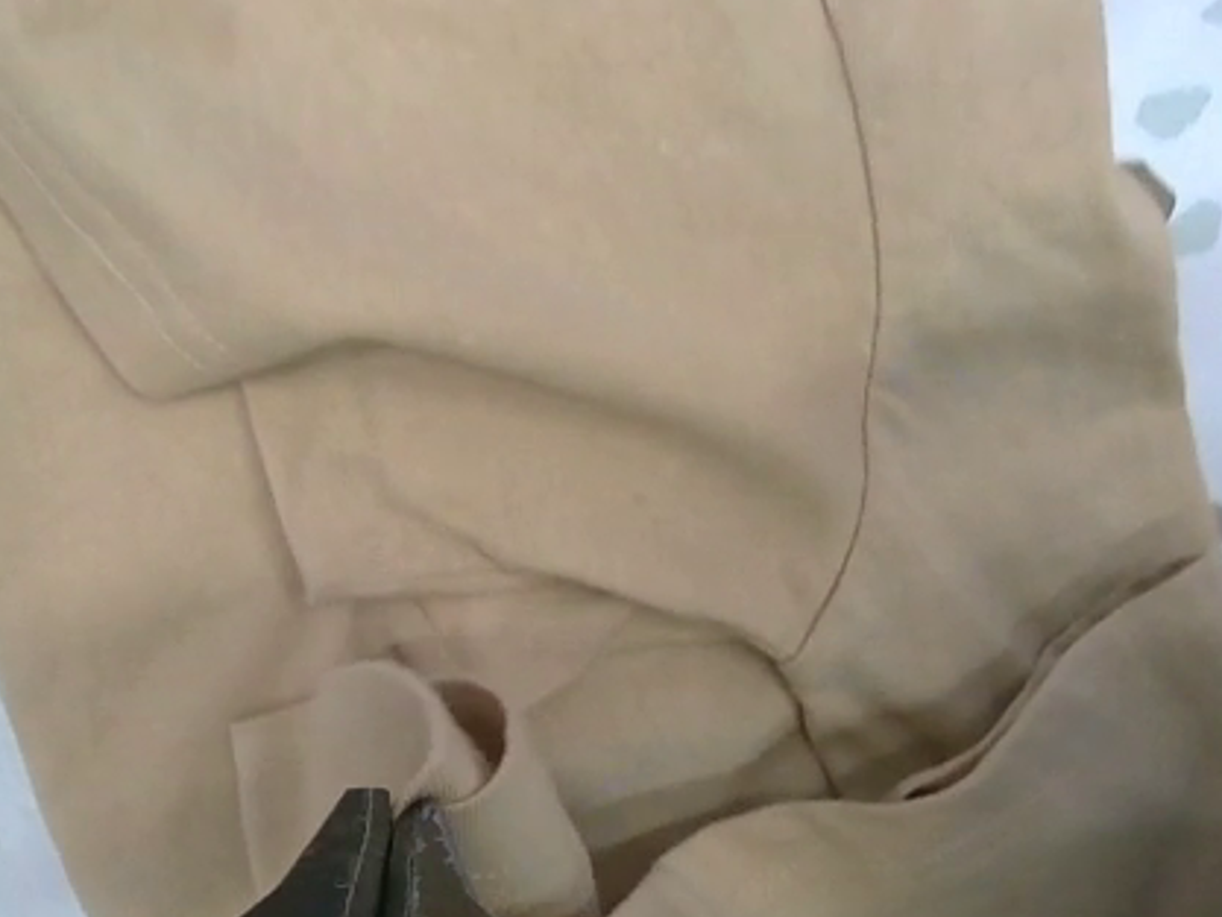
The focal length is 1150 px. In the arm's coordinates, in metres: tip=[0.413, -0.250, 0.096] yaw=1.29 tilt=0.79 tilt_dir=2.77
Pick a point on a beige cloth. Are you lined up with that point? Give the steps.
Beige cloth: pixel (567, 379)
Where the gripper would land if it went straight down: (382, 757)
Error right in the image ≈ 0.035 m
Error up in the image ≈ 0.067 m
Image right, in the arm's axes = (cos(yaw), sin(yaw)) = (cos(1.29), sin(1.29)) = (0.277, 0.961)
Image up, in the arm's axes = (-sin(yaw), cos(yaw)) = (-0.961, 0.277)
Move = error right × image right + error up × image up = 0.035 × (0.277, 0.961) + 0.067 × (-0.961, 0.277) = (-0.055, 0.052) m
Target = tip + move = (0.413, -0.250) + (-0.055, 0.052) = (0.358, -0.198) m
Length of the move = √((-0.055)² + 0.052²) = 0.076 m
Lined up (within 0.02 m)? 0.076 ≥ 0.02, so no
